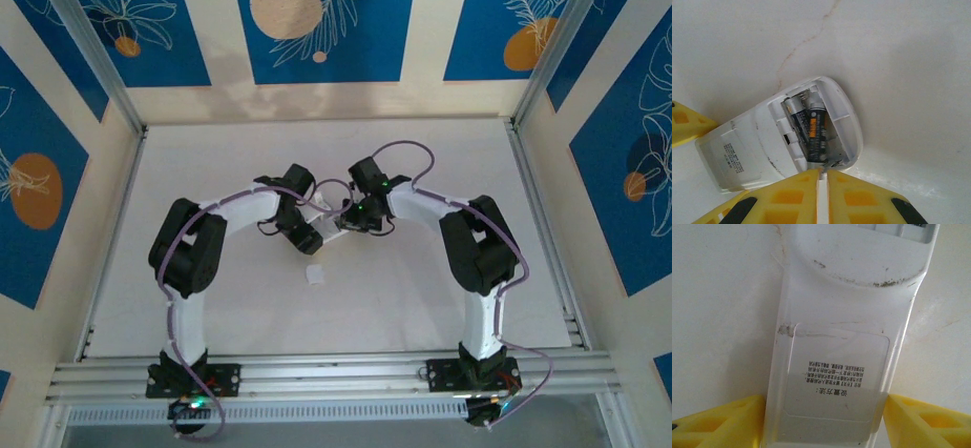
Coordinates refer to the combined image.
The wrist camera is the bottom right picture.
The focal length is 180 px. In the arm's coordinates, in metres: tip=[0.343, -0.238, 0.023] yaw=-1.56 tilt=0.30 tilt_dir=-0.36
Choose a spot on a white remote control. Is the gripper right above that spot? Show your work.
White remote control: at (840, 340)
Going straight down, the gripper lands at: (824, 404)
Gap right in the picture ≈ 0.005 m
Gap up in the picture ≈ 0.036 m
Picture right, in the arm's axes = (cos(yaw), sin(yaw)) = (cos(-1.56), sin(-1.56)) = (0.011, -1.000)
Picture up, in the arm's axes = (-sin(yaw), cos(yaw)) = (1.000, 0.011)
Move = gap right × picture right + gap up × picture up = 0.005 × (0.011, -1.000) + 0.036 × (1.000, 0.011) = (0.036, -0.005) m
Target = tip + move = (0.343, -0.238) + (0.036, -0.005) = (0.379, -0.243) m
Length of the move = √(0.036² + (-0.005)²) = 0.036 m
Lined up (within 0.02 m)? 0.036 ≥ 0.02, so no
